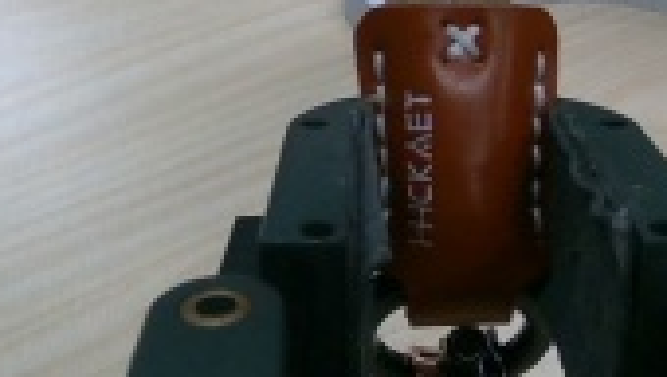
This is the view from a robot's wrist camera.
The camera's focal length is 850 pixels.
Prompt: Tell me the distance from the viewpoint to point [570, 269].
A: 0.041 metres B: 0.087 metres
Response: B

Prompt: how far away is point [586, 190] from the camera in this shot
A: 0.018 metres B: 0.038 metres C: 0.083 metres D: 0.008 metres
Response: C

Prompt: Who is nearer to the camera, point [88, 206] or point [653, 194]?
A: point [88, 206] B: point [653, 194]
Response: B

